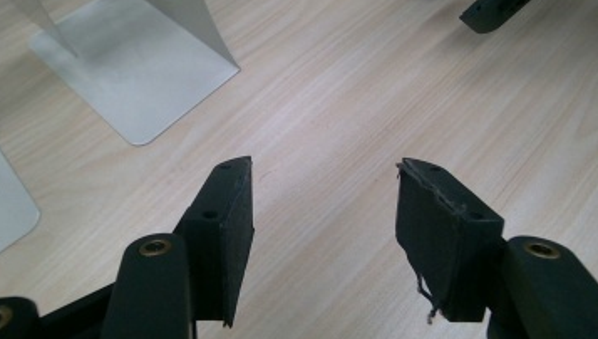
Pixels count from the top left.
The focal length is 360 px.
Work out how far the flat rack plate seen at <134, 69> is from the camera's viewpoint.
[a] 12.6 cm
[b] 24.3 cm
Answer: [b] 24.3 cm
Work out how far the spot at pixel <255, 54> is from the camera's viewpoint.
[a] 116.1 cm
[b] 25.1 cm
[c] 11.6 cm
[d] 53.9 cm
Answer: [b] 25.1 cm
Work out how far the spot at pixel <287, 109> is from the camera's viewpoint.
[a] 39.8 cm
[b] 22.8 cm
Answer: [b] 22.8 cm
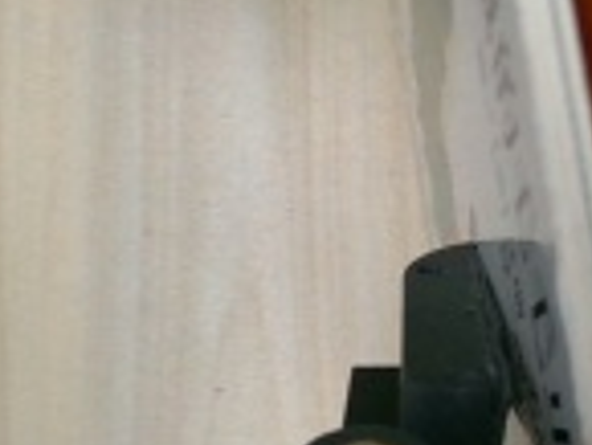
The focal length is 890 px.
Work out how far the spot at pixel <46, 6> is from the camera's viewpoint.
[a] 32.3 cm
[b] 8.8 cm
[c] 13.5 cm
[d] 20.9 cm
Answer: [d] 20.9 cm
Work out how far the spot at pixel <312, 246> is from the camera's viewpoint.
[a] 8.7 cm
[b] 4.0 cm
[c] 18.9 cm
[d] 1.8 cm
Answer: [c] 18.9 cm
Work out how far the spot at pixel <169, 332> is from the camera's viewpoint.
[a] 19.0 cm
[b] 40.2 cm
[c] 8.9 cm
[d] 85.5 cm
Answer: [a] 19.0 cm
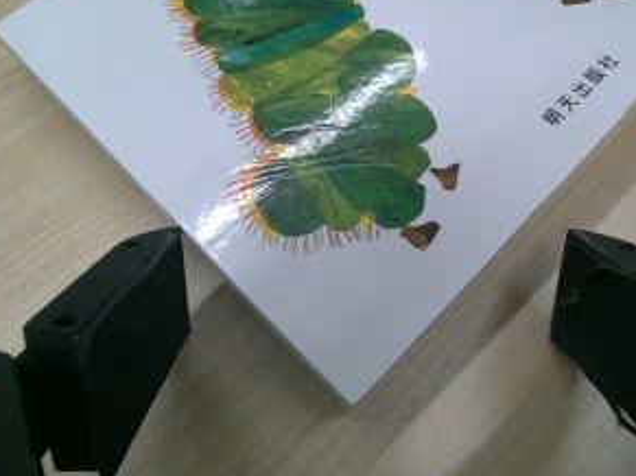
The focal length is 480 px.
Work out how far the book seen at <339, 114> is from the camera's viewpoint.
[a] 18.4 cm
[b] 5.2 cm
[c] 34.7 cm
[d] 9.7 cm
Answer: [d] 9.7 cm
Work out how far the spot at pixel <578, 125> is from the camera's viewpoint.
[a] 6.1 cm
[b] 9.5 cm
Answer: [b] 9.5 cm
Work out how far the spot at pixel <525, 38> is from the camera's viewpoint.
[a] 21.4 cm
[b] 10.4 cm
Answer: [b] 10.4 cm
